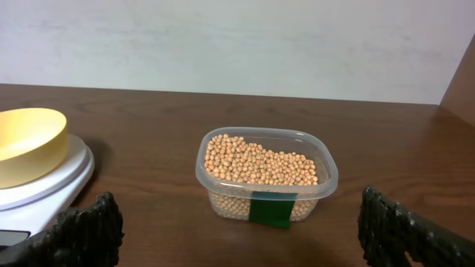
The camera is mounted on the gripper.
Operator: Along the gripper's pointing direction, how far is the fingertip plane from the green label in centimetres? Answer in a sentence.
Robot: It's 13.8cm.
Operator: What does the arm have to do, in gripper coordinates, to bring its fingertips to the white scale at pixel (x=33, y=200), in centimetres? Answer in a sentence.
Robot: Measured from the fingertips in the gripper's frame, the white scale at pixel (x=33, y=200) lies 22.6cm left, 10.9cm down and 13.7cm forward.
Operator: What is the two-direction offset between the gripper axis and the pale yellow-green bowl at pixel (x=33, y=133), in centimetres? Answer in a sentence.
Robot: It's 27.5cm left and 6.4cm down in the gripper's frame.
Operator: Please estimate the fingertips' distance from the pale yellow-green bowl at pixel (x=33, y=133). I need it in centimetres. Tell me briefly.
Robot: 35.8cm, roughly.
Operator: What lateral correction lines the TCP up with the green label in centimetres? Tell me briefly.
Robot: Something like 3.8cm right.
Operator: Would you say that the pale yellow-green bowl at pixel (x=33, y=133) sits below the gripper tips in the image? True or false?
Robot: False.
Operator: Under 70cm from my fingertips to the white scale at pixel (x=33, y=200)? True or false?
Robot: True.
